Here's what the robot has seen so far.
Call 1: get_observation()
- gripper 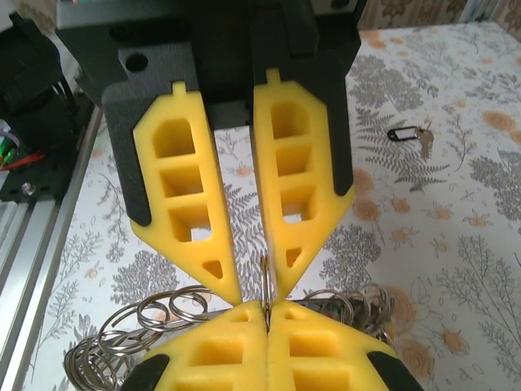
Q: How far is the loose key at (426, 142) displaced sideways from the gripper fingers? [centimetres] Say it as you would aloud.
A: right twenty-one centimetres
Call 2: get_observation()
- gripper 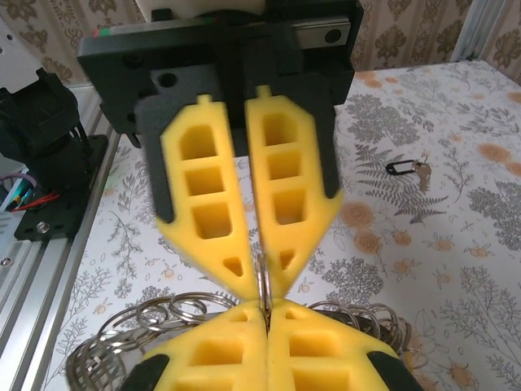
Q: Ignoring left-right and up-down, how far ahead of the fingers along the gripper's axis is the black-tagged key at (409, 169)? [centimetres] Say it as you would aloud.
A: thirty-three centimetres
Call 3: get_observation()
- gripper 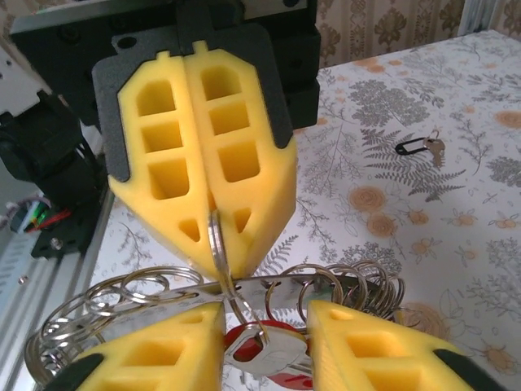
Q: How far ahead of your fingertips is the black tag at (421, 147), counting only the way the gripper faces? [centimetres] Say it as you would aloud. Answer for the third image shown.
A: thirty-two centimetres
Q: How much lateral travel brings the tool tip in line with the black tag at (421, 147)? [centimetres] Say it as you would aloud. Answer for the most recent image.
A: right twenty centimetres
